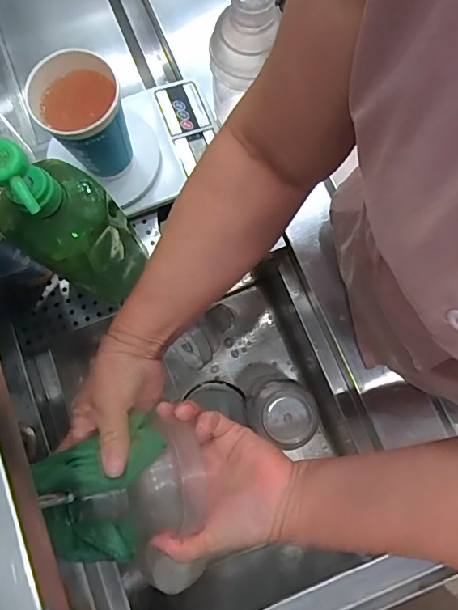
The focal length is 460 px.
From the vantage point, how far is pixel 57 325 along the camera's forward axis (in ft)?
1.800

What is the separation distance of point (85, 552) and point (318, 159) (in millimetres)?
335

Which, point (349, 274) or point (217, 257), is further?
point (349, 274)

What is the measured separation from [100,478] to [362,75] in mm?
307

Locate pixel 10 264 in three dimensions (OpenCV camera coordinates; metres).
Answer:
(-0.220, -0.042, 0.458)

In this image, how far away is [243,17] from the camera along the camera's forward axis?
41.0cm

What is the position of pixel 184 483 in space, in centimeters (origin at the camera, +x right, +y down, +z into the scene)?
(-3.4, 13.4, 36.3)

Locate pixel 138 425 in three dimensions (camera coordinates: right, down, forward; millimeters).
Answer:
(-70, 91, 363)

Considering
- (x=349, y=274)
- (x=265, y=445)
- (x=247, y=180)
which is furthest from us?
(x=349, y=274)

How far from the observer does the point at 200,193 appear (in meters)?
0.356

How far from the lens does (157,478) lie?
360 mm

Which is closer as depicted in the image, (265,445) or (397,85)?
(397,85)

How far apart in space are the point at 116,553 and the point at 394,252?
0.975 ft

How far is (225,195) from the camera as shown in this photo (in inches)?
13.68

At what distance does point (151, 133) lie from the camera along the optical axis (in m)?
0.535

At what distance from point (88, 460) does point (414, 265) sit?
0.860ft

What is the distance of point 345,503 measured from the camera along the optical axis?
34.0cm

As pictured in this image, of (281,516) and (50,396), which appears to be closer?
(281,516)

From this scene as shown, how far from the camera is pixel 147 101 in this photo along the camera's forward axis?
55.8cm

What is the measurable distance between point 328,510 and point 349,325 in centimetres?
25.2

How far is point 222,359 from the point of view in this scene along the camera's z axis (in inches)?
28.35

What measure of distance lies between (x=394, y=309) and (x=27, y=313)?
0.420 meters

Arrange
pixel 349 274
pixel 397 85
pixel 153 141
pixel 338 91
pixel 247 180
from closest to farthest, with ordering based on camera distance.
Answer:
pixel 397 85 < pixel 338 91 < pixel 247 180 < pixel 349 274 < pixel 153 141
